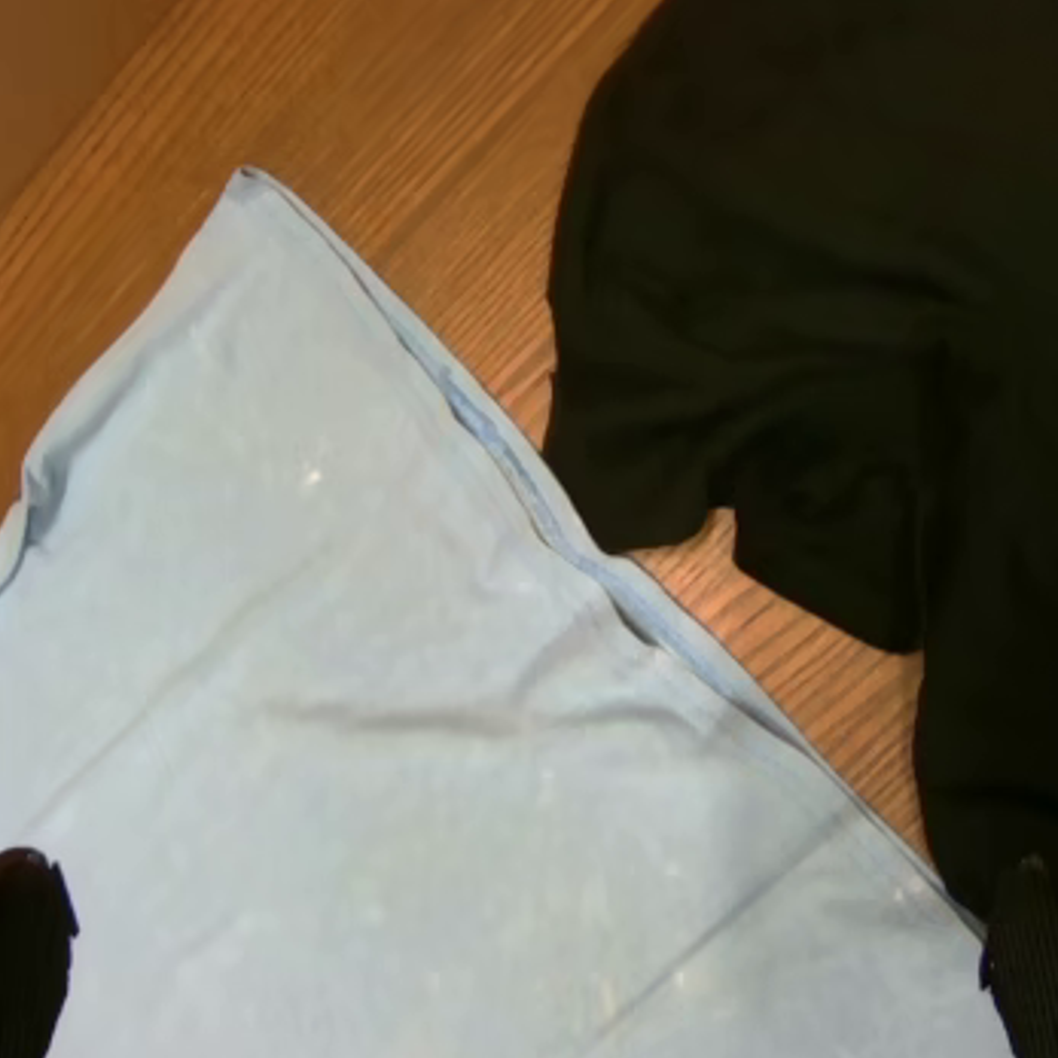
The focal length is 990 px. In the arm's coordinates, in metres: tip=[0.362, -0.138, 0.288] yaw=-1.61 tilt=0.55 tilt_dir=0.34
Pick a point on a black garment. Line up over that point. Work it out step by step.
Black garment: at (1035, 269)
Where the gripper would land: (699, 691)
Error right in the image ≈ 0.121 m
Error up in the image ≈ 0.154 m
Image right, in the arm's axes = (cos(yaw), sin(yaw)) = (cos(-1.61), sin(-1.61)) = (-0.039, -0.999)
Image up, in the arm's axes = (-sin(yaw), cos(yaw)) = (0.999, -0.039)
Move = error right × image right + error up × image up = 0.121 × (-0.039, -0.999) + 0.154 × (0.999, -0.039) = (0.149, -0.127) m
New position = tip + move = (0.362, -0.138) + (0.149, -0.127) = (0.511, -0.265) m
Length of the move = √(0.149² + (-0.127)²) = 0.196 m
Lined up already (within 0.02 m)? 0.196 ≥ 0.02, so no
